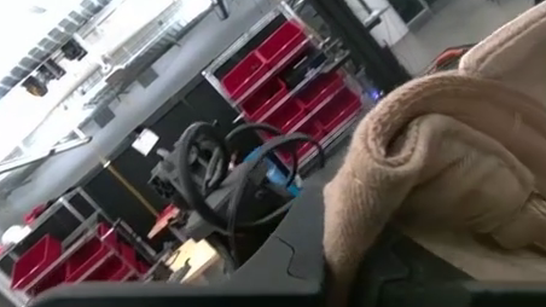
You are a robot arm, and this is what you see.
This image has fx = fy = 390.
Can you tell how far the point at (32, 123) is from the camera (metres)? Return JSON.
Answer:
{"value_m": 4.77}
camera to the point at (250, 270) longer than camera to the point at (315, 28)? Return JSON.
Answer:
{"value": false}
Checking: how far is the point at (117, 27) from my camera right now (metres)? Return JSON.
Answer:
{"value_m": 4.77}
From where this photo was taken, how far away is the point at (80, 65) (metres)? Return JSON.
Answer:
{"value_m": 4.76}
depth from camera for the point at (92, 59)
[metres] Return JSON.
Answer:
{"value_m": 4.75}
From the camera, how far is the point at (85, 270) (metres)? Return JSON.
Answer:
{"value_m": 4.80}
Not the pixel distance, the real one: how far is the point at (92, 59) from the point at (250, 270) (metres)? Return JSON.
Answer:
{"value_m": 5.29}
